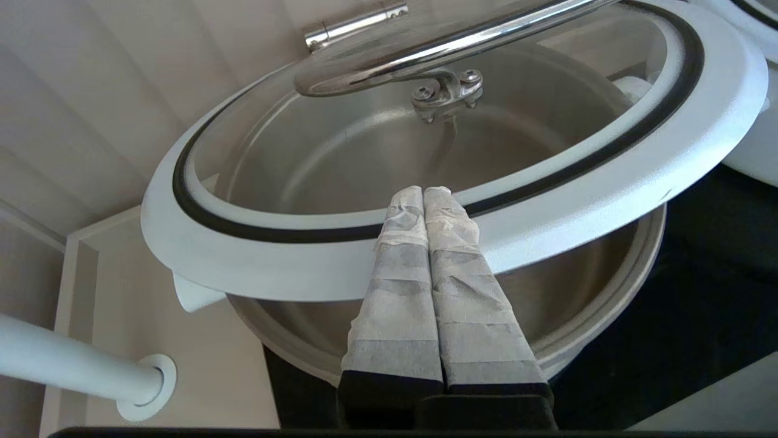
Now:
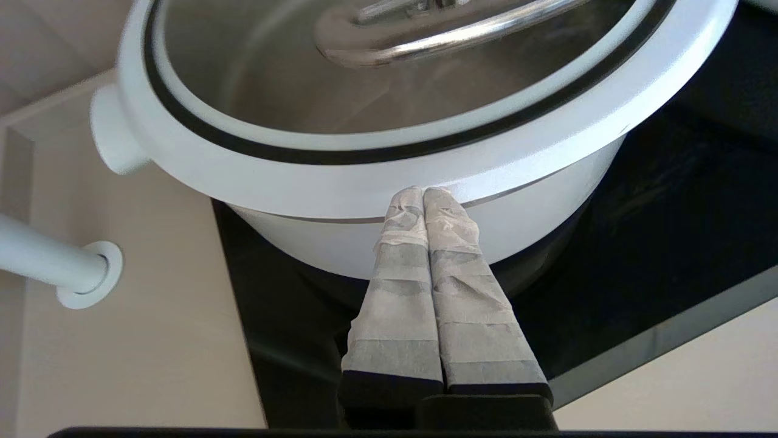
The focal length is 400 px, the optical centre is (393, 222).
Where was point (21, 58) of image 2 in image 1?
[100, 186]
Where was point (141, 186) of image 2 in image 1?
hidden
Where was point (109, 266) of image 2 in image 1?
[164, 378]
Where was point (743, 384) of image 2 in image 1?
out of view
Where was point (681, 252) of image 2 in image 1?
[677, 389]
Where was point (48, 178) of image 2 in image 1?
[110, 288]
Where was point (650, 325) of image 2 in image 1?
out of view
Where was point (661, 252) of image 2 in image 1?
[659, 388]
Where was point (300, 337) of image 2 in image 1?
out of view
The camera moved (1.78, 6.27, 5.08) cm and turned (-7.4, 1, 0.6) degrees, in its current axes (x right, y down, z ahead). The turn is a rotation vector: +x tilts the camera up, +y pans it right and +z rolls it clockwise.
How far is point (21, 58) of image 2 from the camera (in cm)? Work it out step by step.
In image 1: (100, 186)
Lens distortion: small
With the camera's turn undone = (100, 186) rotated by (7.4, -1, -0.6) degrees = (82, 135)
Disparity in y = 135 - 58 = 77 px
Pixels from centre = 135 - 222 = -87 px
Depth = (focal length × move down - pixels from centre × move ahead) / disparity = (400 × 6.27 - (-87) × 5.08) / 77 = (2508 - (-441.96)) / 77 = 2949.96 / 77 = 38.3 cm
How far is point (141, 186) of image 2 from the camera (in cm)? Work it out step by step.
In image 1: hidden, so can't triangulate
Estimated depth ≈ 35.9 cm
